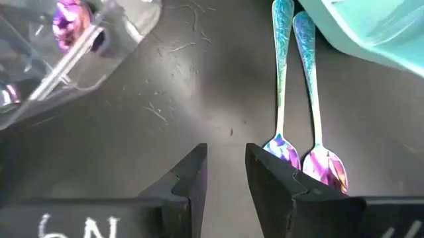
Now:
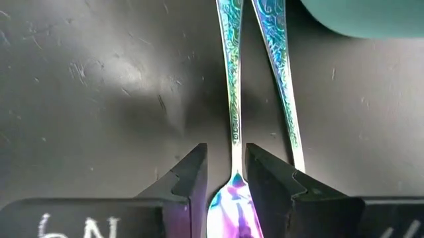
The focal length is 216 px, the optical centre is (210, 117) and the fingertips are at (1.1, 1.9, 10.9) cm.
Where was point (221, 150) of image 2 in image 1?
[270, 113]
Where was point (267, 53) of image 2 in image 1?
[302, 63]
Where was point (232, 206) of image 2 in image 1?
[277, 149]
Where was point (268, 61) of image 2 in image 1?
[302, 68]
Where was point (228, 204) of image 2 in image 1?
[274, 148]
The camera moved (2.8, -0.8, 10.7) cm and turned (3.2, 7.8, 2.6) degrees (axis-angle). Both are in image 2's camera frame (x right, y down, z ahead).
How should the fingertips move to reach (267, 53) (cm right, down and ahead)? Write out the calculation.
Same point in image 1: (302, 63)
Lens distortion: small
Without the rotation = (302, 63) rotated by (-3.2, -7.8, -2.6) degrees = (266, 75)
Disparity in y = 75 - 53 = 22 px
Pixels from centre = 75 - 117 = -42 px
Depth = (focal length * move down - pixels from centre * move ahead) / disparity = (216 * (-0.8) - (-42) * 10.7) / 22 = (-172.8 - (-449.4)) / 22 = 276.6 / 22 = 12.6 cm
Right of the camera = (x - centre x) * depth / focal length = (267 - 210) * 12.6 / 216 = 3.3 cm
Down from the camera = (y - centre y) * depth / focal length = (53 - 117) * 12.6 / 216 = -3.7 cm
Offset = (right, down, depth) - fingertips = (3.3, -3.7, 12.6) - (1.1, 1.9, 10.9) = (2.2, -5.6, 1.7) cm
Is that point where the fingertips would close? no
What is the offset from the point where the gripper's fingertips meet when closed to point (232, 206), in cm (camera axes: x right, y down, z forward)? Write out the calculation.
Same point in image 1: (277, 149)
Lens distortion: small
Without the rotation = (277, 149) rotated by (-3.2, -7.8, -2.6) degrees = (248, 158)
Disparity in y = 158 - 206 = -48 px
Pixels from centre = 158 - 117 = 41 px
Depth = (focal length * move down - pixels from centre * move ahead) / disparity = (216 * (-0.8) - 41 * 10.7) / (-48) = (-172.8 - 438.7) / (-48) = -611.5 / (-48) = 12.7 cm
Right of the camera = (x - centre x) * depth / focal length = (232 - 210) * 12.7 / 216 = 1.3 cm
Down from the camera = (y - centre y) * depth / focal length = (206 - 117) * 12.7 / 216 = 5.2 cm
Offset = (right, down, depth) - fingertips = (1.3, 5.2, 12.7) - (1.1, 1.9, 10.9) = (0.2, 3.3, 1.8) cm
Is that point where the fingertips would close? no
